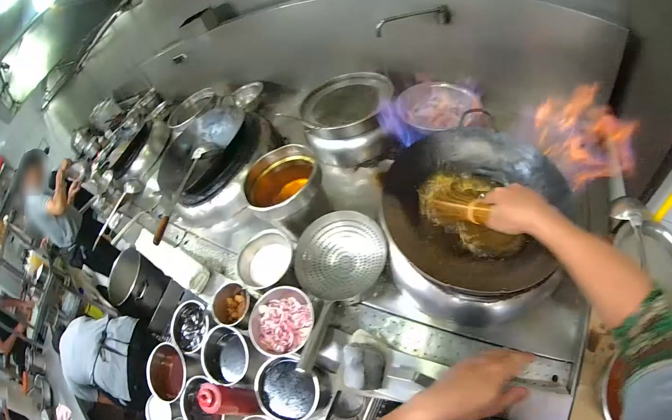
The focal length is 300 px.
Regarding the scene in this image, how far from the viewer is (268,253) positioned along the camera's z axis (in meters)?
0.887

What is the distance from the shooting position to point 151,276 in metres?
1.310

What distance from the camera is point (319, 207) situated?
0.876 metres

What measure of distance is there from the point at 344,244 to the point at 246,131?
633mm

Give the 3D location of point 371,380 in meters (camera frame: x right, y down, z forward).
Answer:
(0.064, 0.360, 0.546)

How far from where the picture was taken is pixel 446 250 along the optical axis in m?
0.632

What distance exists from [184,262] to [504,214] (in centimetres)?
92.7

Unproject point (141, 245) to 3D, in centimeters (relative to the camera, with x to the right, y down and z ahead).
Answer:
(-85.3, 12.2, 107.0)

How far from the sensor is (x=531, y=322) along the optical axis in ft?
1.847

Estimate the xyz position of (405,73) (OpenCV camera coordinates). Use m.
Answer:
(0.223, -0.481, 0.925)

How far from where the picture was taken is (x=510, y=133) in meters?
0.681

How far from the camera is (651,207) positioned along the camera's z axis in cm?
41.1

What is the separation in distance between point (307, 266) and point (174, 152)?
0.872m

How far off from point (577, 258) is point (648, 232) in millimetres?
382

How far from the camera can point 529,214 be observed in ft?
1.112

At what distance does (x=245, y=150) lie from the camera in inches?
42.30

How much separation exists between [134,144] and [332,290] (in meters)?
1.665
